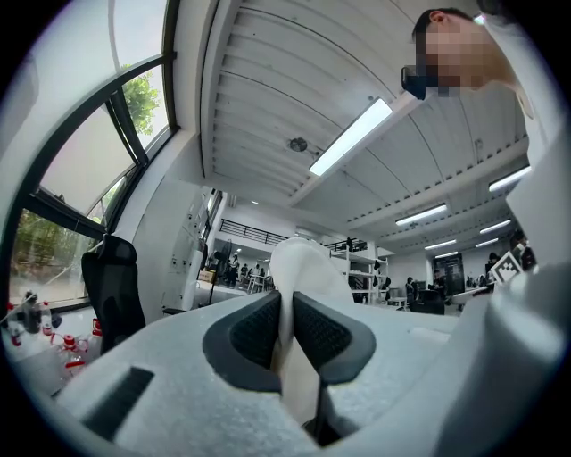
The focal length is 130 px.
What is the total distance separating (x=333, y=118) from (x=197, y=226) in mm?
2165

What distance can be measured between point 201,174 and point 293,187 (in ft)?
6.065

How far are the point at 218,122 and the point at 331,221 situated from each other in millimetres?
3334

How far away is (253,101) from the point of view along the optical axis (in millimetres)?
1251

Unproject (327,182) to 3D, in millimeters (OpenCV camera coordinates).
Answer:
(797, -782, 2438)

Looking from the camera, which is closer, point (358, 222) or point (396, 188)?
point (396, 188)

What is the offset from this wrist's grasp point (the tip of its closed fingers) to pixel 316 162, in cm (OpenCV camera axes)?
(37.6, -82.5, 149.1)

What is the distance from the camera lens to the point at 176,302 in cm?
119.6

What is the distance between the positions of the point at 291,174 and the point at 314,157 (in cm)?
58.0

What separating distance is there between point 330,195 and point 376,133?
1661mm

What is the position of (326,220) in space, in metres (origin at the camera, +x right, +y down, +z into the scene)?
(1.105, -0.070, 3.532)

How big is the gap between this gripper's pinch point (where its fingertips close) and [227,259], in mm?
2840

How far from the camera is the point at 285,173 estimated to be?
7.849ft

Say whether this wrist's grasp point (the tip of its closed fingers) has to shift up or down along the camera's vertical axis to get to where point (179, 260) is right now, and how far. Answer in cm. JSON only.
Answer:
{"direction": "down", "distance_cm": 32.7}

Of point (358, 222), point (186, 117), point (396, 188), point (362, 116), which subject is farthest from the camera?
point (358, 222)

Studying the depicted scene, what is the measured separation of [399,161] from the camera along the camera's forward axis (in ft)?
5.300

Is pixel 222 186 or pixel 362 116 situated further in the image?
pixel 222 186

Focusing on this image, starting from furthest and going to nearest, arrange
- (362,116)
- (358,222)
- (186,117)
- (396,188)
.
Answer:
(358,222) > (396,188) > (186,117) > (362,116)

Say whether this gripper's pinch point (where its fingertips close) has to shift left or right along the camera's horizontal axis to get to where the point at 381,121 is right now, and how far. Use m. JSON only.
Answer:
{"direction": "right", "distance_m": 0.896}

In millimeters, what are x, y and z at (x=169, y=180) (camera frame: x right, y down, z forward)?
(-1190, -439, 1090)

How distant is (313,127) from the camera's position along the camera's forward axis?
1490 millimetres

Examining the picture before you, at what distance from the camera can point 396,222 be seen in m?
2.612

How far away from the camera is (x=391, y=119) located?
0.972m

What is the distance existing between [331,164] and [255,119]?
1159mm

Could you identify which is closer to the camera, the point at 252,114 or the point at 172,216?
the point at 172,216

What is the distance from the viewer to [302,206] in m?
3.249

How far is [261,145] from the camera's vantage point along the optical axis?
187.6 centimetres
